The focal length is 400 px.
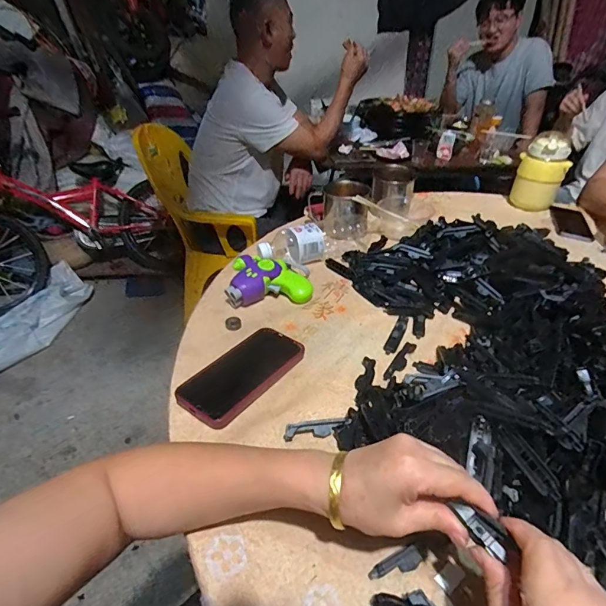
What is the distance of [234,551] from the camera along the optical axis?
13.10 inches

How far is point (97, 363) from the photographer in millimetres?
1490

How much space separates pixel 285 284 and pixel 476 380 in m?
0.307

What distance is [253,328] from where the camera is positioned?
553mm

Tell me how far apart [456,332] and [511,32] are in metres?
1.759

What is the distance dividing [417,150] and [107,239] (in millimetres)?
1369

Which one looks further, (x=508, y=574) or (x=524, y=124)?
(x=524, y=124)

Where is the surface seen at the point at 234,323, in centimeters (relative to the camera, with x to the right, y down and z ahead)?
(-9.6, 3.1, 57.1)

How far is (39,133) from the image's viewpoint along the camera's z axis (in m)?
1.696

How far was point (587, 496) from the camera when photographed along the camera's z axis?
1.127 ft

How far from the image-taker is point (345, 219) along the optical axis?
2.532ft

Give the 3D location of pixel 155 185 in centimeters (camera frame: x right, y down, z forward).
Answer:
(-53.7, -42.8, 150.7)

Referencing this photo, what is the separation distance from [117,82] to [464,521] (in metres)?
2.471

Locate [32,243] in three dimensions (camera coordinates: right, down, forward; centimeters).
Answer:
(-111.3, -24.0, 170.3)

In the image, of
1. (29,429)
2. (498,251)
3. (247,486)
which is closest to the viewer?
(247,486)

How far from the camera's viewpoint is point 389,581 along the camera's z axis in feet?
1.040

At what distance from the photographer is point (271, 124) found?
132.3 cm

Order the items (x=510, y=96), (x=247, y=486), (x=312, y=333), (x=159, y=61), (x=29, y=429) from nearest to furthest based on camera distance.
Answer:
1. (x=247, y=486)
2. (x=312, y=333)
3. (x=29, y=429)
4. (x=510, y=96)
5. (x=159, y=61)

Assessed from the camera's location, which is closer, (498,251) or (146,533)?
(146,533)

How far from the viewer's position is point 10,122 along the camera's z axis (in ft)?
5.338

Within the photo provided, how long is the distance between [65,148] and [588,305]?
2.015m

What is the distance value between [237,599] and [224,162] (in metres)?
1.320

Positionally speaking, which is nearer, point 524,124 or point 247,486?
point 247,486
